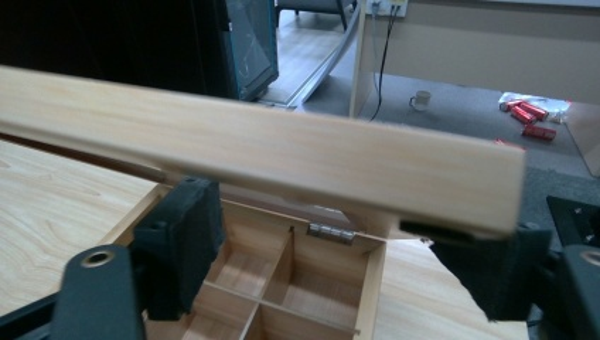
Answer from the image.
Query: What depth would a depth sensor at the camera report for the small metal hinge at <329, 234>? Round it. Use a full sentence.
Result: From where the picture was taken, the small metal hinge at <329, 234> is about 25 cm away.
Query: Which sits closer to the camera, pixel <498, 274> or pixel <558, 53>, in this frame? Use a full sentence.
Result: In the depth comparison of pixel <498, 274> and pixel <558, 53>, the closer one is pixel <498, 274>.
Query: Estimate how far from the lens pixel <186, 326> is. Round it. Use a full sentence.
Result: From the viewpoint of this photo, pixel <186, 326> is 27 cm away.
